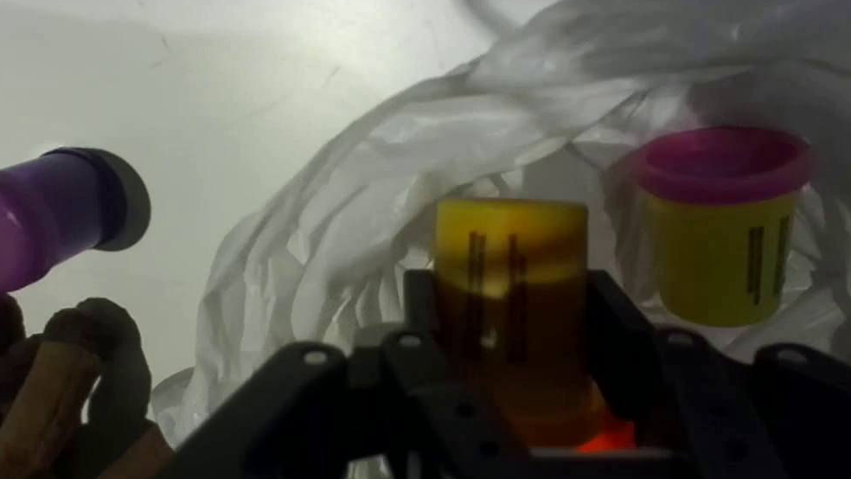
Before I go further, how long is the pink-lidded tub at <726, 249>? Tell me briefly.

Best guess, 6.6cm.

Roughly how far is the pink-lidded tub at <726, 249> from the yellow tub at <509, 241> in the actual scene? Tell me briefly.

roughly 8.2cm

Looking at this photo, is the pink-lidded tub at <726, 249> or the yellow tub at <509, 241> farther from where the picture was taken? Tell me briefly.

Looks like the pink-lidded tub.

